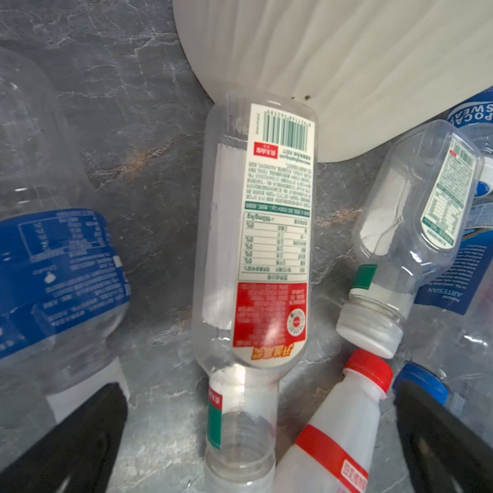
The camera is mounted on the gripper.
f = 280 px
Q1. If you stuck a marker halfway between the green-white label at column 444, row 211 and the red-white label at column 313, row 440, which side of the marker would the red-white label at column 313, row 440 be on, right or left?
A1. left

Q2. If a detector's box slid from the green-white label at column 444, row 211 onto the red-white label at column 313, row 440 by mistake, did it slide right or left?
A2. left

